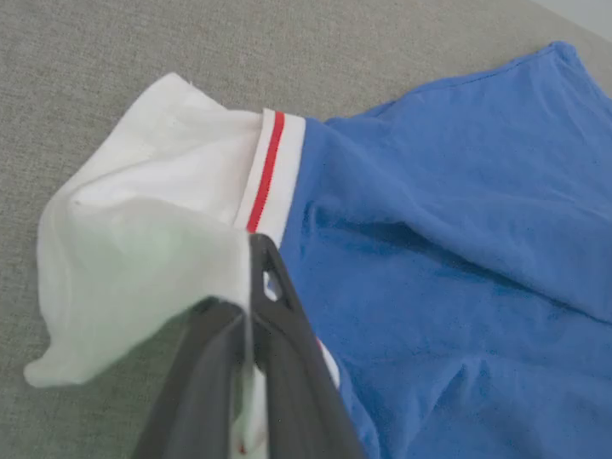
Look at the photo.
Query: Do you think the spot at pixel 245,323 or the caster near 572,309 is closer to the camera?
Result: not in frame
Query: Where in the image can you see the garment?
Result: 506,269
